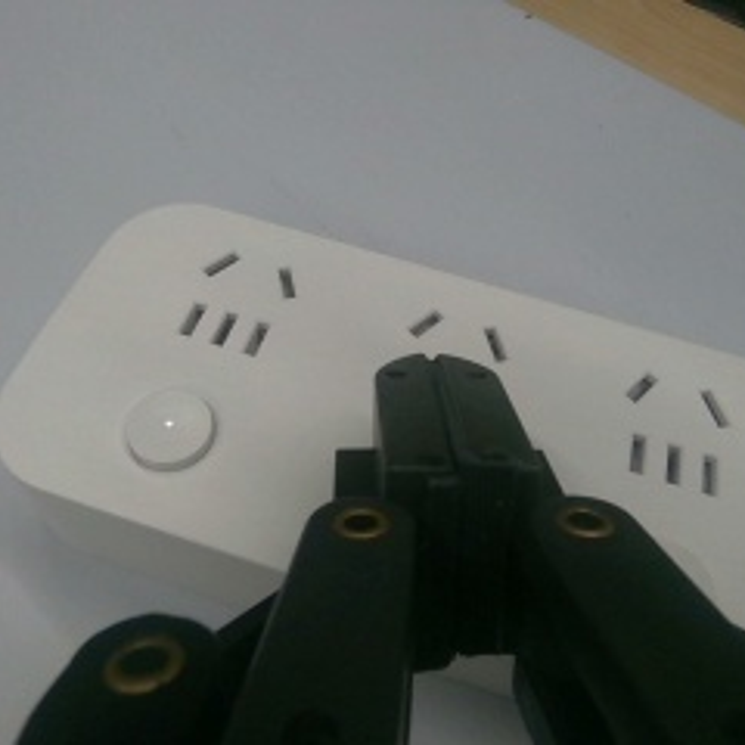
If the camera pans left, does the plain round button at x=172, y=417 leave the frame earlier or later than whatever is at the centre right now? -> Later
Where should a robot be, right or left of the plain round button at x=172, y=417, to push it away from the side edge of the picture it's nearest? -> Left
